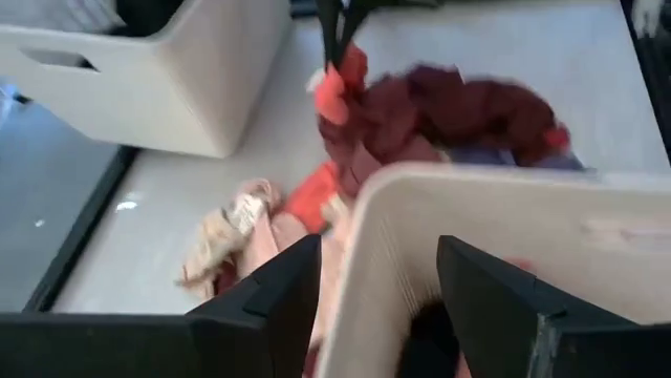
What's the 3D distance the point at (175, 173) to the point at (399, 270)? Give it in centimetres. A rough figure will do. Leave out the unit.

41

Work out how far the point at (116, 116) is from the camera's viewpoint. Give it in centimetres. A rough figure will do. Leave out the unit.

44

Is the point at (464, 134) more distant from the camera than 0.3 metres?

Yes

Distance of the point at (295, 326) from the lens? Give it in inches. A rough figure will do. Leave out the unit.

3

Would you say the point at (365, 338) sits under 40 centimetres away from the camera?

Yes

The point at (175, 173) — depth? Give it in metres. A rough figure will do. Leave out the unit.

0.52

